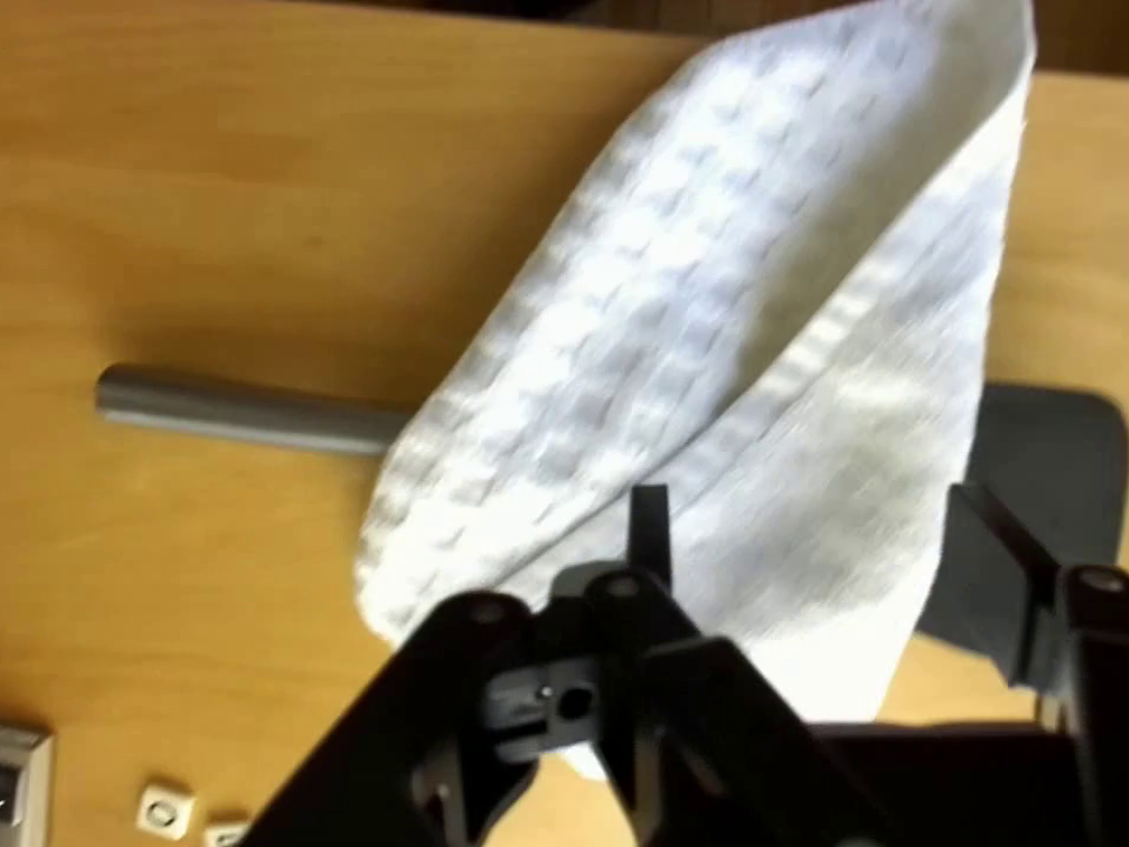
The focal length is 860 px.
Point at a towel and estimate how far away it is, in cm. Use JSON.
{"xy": [726, 351], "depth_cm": 28.6}
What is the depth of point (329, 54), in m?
0.291
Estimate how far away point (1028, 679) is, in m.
0.137
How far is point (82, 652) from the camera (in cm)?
34.3
